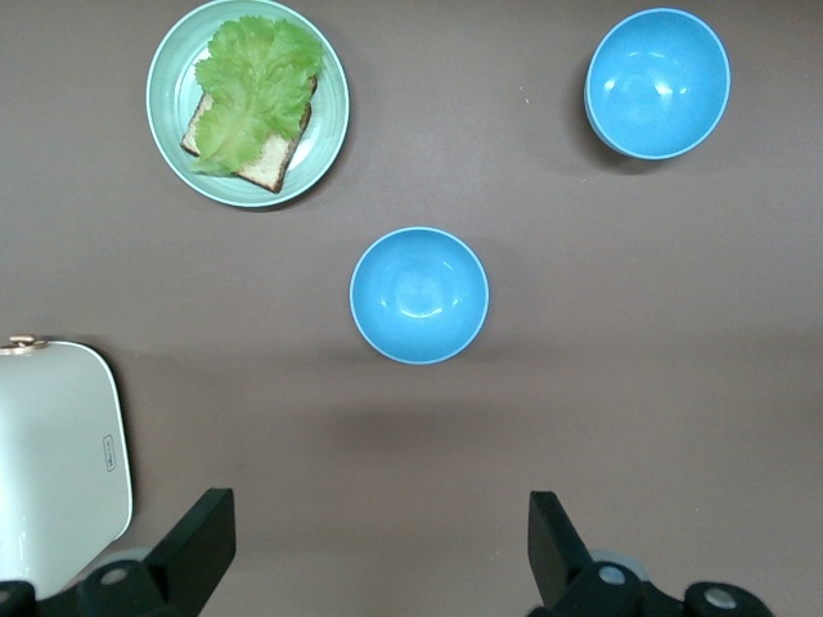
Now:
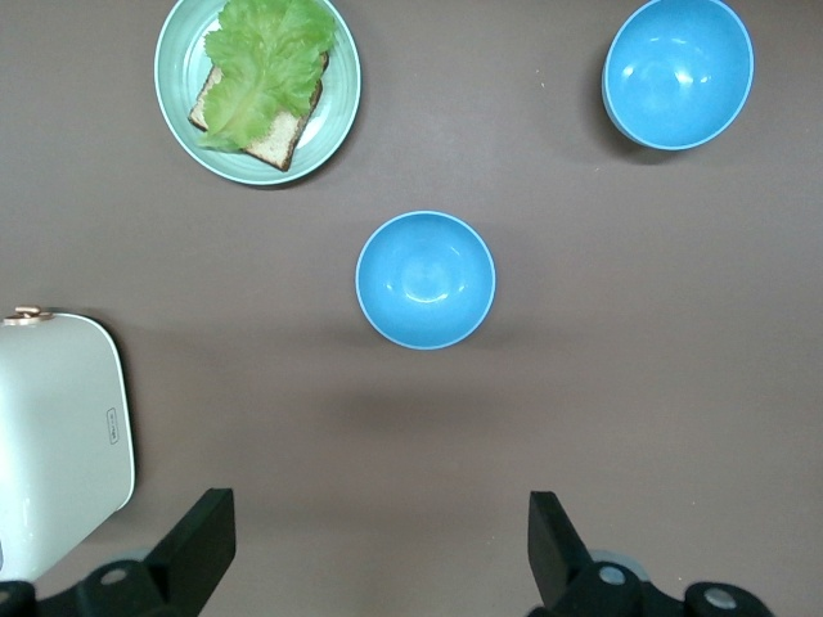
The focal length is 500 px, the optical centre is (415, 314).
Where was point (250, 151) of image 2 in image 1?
[242, 174]
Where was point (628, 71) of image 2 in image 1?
[609, 85]
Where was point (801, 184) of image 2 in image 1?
[784, 188]
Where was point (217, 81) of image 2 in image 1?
[208, 107]
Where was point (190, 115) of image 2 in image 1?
[182, 141]
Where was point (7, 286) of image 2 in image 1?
[1, 315]
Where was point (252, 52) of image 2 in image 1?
[242, 78]
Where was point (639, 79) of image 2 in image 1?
[621, 92]
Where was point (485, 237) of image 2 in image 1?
[477, 250]
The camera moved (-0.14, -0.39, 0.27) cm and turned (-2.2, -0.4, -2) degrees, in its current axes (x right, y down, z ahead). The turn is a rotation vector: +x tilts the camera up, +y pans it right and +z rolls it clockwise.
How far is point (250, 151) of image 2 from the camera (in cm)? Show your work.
Same point in image 1: (242, 174)
Lens distortion: small
Corrected for the turn = (242, 174) rotated by (2.2, 0.4, 2) degrees = (249, 147)
Shift in y = 147 - 151 = -4 px, too small to triangulate
Depth by eye ≈ 50.1 cm
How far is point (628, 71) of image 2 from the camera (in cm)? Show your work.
Same point in image 1: (609, 85)
Lens distortion: small
Corrected for the turn = (609, 85) rotated by (2.2, 0.4, 2) degrees = (625, 68)
Shift in x = 625 - 628 = -3 px, too small to triangulate
Depth by eye ≈ 49.5 cm
